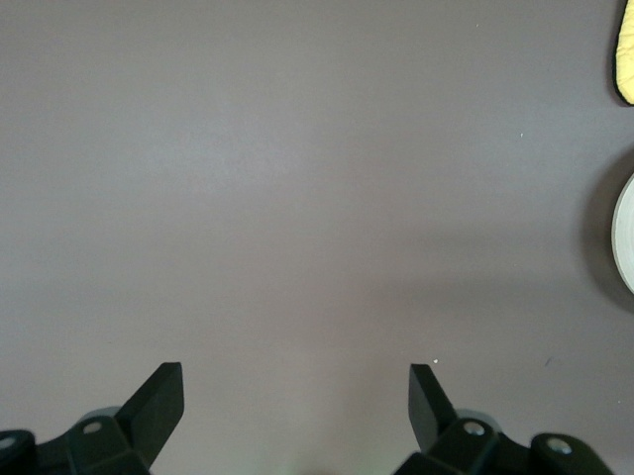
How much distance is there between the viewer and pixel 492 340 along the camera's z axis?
643mm

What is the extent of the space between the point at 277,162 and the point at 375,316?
0.303 meters

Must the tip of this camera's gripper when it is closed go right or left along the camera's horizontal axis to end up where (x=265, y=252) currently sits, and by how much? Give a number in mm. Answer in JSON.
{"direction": "left", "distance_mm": 80}

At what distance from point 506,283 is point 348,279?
0.856ft

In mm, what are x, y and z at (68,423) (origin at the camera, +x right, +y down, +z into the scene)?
(-470, 340, 712)

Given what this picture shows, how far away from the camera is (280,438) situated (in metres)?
0.691

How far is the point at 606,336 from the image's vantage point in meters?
0.632

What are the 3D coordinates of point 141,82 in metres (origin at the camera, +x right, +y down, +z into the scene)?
(-0.291, -0.260, 0.620)

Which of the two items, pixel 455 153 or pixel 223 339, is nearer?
pixel 455 153

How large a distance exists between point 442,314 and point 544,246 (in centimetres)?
19.6

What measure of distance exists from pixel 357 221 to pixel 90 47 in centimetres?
51.6

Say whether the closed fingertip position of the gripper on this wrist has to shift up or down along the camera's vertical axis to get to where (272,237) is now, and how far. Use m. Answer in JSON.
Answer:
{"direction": "up", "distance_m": 0.069}

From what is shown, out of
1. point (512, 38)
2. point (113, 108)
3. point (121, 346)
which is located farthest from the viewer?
point (121, 346)

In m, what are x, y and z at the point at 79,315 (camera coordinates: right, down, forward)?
(-0.430, 0.132, 0.681)

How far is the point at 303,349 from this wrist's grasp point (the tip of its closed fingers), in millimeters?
516

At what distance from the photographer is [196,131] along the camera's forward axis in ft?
2.053

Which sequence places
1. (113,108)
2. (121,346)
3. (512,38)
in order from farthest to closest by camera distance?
(121,346)
(113,108)
(512,38)

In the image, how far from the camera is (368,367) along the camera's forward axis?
2.173 feet

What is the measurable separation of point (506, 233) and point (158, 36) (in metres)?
0.643

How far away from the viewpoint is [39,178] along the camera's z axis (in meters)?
0.652

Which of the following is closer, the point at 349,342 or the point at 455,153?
the point at 455,153

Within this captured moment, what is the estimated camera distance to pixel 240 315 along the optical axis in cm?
66.3

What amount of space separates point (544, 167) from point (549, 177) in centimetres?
1.8

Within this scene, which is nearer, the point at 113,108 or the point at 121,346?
the point at 113,108

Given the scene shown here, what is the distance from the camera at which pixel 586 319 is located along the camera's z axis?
0.630 metres

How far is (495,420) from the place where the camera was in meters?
0.663

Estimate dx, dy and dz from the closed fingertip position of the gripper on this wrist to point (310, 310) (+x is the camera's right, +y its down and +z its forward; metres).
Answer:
(-0.006, 0.054, 0.490)
